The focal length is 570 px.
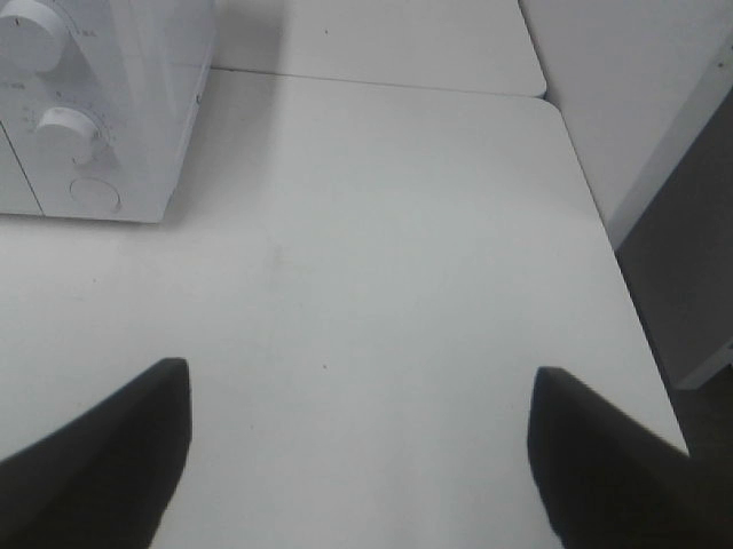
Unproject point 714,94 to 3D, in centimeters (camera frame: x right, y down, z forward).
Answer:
(26.4, -12.1, 44.2)

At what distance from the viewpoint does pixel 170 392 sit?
4.06 inches

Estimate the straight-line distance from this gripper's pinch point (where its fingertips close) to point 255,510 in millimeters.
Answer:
269

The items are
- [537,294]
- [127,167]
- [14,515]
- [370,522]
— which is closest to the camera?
[14,515]

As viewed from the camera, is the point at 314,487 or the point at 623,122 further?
the point at 623,122

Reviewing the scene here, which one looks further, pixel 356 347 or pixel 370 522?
pixel 356 347

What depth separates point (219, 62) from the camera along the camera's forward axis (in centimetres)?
62.9

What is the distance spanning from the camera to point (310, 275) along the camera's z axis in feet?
1.524

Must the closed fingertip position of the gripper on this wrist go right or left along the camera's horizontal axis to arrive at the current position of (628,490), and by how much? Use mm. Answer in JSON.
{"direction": "right", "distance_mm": 38}

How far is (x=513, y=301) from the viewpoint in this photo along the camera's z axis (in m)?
0.470

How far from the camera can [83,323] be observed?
0.416m

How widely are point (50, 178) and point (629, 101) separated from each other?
1.585 feet

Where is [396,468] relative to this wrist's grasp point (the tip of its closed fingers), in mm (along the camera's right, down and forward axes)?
(19, 109, 254)

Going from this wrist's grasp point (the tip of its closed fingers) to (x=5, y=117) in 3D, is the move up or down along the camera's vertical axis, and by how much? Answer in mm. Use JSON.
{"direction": "up", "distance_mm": 120}

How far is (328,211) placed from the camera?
510 millimetres

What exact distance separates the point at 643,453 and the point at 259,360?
1.145 feet

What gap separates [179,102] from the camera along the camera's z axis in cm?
47.8

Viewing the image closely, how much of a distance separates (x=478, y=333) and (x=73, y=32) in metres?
0.337

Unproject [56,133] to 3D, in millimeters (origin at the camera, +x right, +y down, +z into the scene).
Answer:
(-199, -77, 370)

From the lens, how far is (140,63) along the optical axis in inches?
14.81

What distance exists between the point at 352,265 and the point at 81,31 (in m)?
0.249

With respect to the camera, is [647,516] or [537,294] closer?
[647,516]

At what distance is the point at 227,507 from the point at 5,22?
302 mm

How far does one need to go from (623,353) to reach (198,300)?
13.03 inches

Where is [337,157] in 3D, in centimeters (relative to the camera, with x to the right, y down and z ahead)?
(-2.9, -9.3, 55.6)

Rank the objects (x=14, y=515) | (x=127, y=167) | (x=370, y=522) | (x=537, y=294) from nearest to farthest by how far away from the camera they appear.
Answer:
(x=14, y=515), (x=370, y=522), (x=127, y=167), (x=537, y=294)

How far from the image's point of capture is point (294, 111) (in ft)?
1.944
